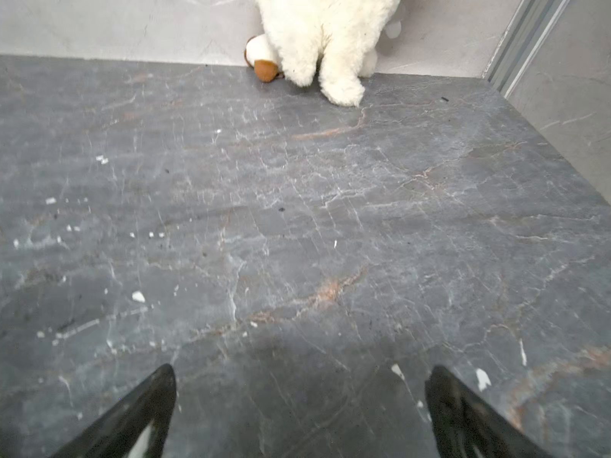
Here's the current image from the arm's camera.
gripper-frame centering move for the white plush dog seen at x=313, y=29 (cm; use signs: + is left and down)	-0.5, -14.1
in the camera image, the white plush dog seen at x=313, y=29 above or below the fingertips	above
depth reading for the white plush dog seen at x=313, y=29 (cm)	26.2
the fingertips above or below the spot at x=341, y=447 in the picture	above
